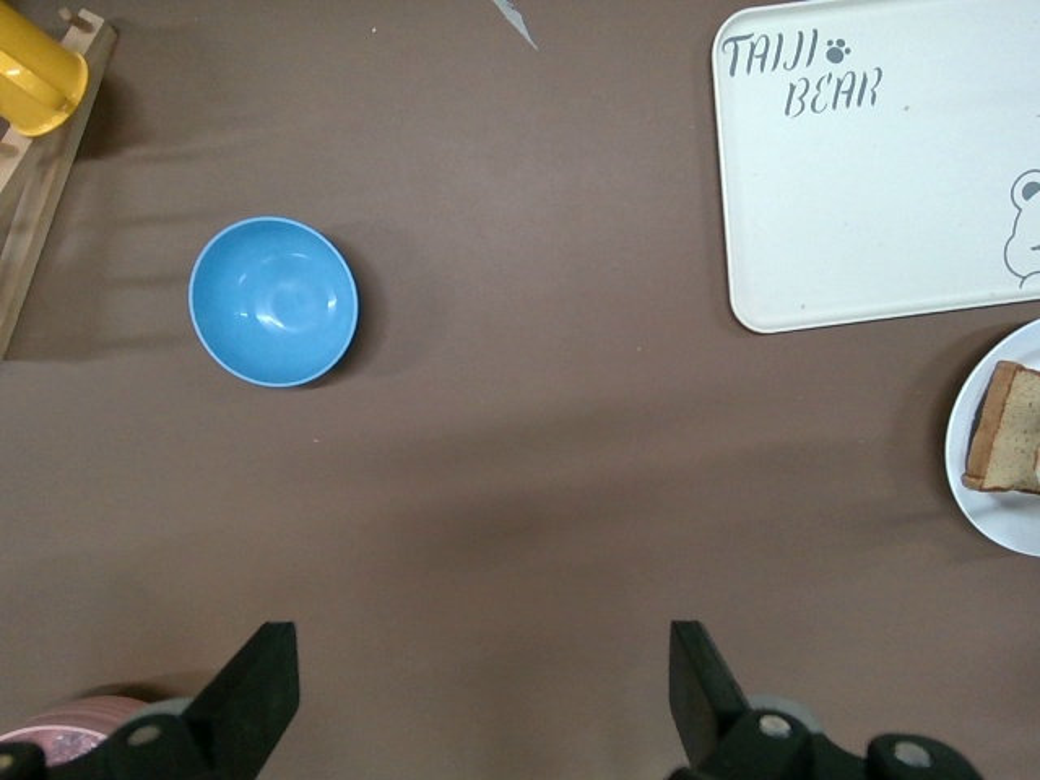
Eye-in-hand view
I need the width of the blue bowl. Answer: 13.3 cm.
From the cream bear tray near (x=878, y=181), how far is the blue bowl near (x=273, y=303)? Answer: 52.8 cm.
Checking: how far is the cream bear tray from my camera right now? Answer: 53.5 cm.
